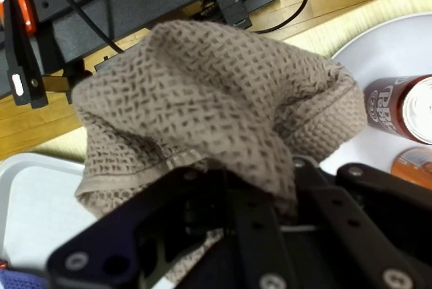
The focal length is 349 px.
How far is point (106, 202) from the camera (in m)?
0.15
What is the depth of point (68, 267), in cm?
8.1
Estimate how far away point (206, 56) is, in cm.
14.0
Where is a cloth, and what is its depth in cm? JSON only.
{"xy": [201, 96], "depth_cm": 12.6}
